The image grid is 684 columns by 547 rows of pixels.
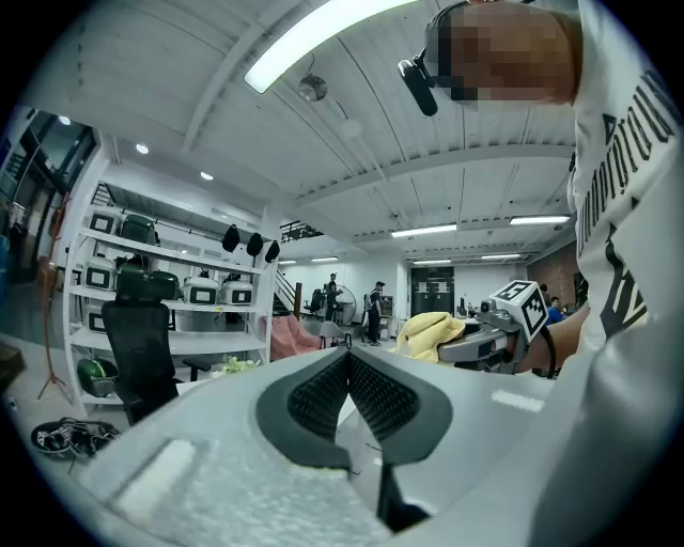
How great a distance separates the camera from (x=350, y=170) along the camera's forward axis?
6.649 ft

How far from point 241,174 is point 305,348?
107.92 inches

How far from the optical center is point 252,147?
160.3cm

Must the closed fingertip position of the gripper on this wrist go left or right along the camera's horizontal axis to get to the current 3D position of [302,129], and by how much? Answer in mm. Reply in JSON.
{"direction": "left", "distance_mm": 466}

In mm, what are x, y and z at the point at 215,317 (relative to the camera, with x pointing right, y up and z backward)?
(-3325, -1198, -3427)

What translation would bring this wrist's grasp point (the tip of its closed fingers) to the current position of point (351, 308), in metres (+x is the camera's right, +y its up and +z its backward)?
(0.195, -1.149, -5.066)

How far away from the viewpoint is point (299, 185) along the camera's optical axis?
2424 mm

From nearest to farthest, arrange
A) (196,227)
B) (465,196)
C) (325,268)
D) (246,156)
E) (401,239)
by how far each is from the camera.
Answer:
(196,227)
(246,156)
(465,196)
(401,239)
(325,268)

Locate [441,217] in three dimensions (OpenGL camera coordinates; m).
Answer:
(2.019, 1.126, -2.988)

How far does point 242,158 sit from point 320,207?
169.3 cm

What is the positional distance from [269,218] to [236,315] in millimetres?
3035

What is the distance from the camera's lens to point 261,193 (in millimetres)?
2267

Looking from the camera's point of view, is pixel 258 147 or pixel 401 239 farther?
pixel 401 239

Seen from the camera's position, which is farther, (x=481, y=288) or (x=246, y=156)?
(x=481, y=288)

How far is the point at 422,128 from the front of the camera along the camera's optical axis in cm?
127.4

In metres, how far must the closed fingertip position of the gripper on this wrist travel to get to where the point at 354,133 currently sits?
1.670

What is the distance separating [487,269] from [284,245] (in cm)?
728.1

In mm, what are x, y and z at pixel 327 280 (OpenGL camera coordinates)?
(-615, -325, -5722)

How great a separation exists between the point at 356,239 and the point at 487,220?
328.8cm

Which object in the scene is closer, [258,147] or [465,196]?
[258,147]

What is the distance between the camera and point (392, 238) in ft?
13.139

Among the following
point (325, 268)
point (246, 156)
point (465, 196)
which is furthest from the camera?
point (325, 268)

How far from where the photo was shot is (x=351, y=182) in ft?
7.055

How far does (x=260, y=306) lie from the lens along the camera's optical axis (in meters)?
2.108

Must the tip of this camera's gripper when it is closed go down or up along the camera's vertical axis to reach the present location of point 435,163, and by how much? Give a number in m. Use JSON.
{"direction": "up", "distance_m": 1.324}

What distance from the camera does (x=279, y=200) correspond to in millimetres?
2533

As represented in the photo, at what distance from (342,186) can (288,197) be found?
107.1 centimetres
